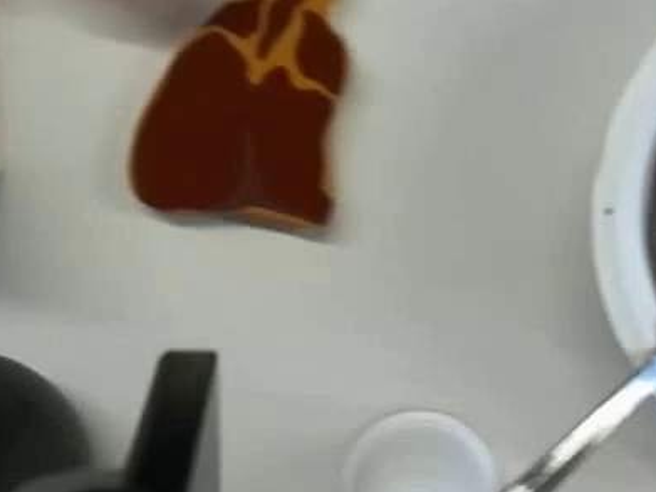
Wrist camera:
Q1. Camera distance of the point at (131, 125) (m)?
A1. 0.390 m

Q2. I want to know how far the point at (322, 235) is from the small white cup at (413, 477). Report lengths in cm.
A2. 8.6 cm

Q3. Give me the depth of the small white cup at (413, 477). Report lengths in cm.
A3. 40.4 cm

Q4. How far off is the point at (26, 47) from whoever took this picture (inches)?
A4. 15.2 in

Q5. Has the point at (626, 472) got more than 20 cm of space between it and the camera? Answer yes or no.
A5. Yes

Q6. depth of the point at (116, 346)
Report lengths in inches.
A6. 16.1 in

